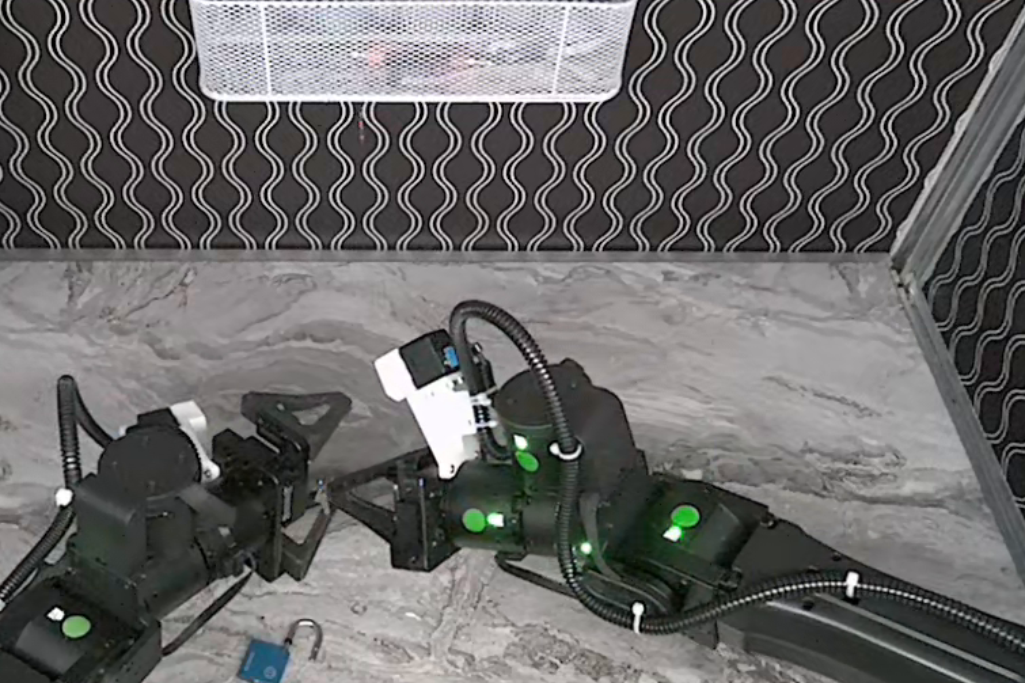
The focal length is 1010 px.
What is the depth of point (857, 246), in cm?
125.5
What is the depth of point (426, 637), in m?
0.93
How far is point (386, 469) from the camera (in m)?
0.66
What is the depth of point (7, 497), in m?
1.02
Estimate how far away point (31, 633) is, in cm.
57.2
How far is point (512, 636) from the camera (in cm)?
92.9
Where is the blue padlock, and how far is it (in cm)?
(265, 664), 90.2 cm
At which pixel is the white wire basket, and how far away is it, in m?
(534, 25), 0.958 m
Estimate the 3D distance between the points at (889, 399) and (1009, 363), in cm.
12.7
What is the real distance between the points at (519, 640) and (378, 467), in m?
0.34
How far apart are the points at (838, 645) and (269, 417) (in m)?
0.36
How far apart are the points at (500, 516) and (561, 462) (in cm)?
8.2
